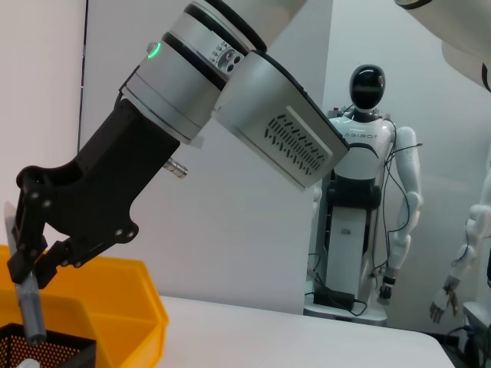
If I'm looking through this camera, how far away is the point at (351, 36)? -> 2.72m
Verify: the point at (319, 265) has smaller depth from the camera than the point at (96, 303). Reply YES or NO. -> NO
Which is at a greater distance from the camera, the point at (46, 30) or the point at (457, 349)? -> The point at (457, 349)
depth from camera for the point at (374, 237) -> 2.42m
